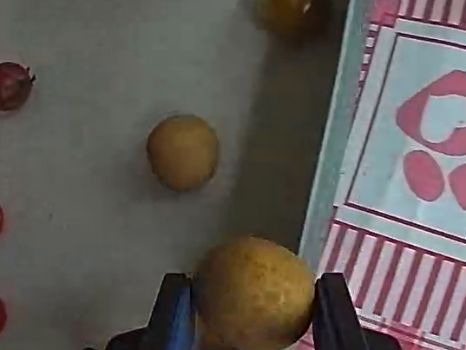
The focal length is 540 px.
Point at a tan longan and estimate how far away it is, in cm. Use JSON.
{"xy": [254, 293], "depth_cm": 10.7}
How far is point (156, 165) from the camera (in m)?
0.171
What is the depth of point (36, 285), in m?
0.201
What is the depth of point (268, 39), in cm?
18.8
